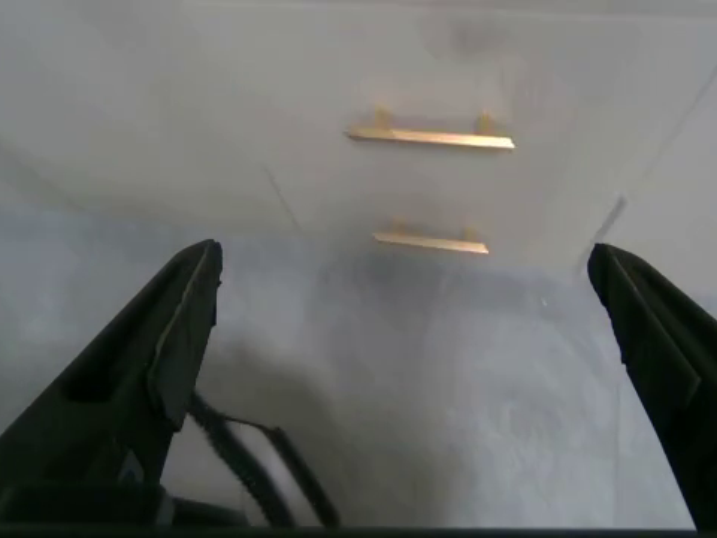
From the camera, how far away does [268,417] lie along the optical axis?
789 mm

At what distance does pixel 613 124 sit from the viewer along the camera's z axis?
0.40 meters

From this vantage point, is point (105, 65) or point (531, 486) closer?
point (105, 65)

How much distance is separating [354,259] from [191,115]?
0.42m

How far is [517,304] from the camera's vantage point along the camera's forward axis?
79.6 cm

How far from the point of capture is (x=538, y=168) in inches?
18.59

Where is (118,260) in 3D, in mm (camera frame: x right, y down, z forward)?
(-458, -16, 946)

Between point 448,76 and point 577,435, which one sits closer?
point 448,76

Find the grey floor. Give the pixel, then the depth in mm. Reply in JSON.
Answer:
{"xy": [420, 389], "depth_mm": 765}

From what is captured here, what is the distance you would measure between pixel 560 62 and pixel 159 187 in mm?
544

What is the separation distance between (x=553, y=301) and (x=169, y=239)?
709 millimetres

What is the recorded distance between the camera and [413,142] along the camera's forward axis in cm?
47.0

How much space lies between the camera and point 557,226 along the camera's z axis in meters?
0.56

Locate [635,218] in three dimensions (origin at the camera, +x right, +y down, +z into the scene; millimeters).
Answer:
(301, -54, 518)

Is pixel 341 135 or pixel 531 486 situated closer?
pixel 341 135

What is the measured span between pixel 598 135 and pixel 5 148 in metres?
0.76

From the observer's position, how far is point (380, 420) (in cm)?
76.4

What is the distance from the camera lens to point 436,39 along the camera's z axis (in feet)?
1.17
